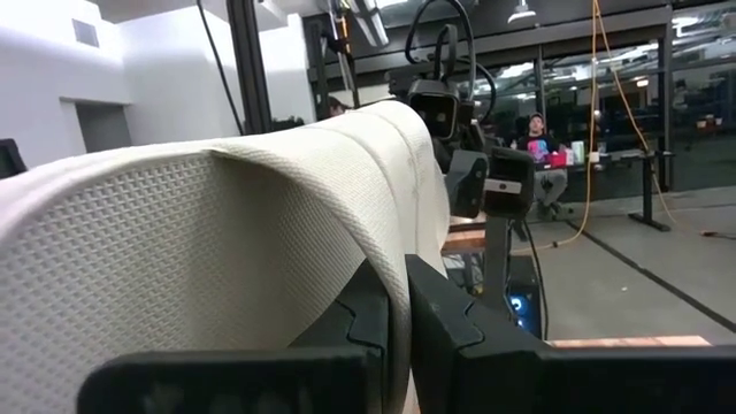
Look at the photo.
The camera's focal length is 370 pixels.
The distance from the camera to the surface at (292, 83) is 450 cm.
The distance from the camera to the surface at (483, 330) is 6 cm.
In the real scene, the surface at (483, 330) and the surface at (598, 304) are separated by 310 cm, point to point.
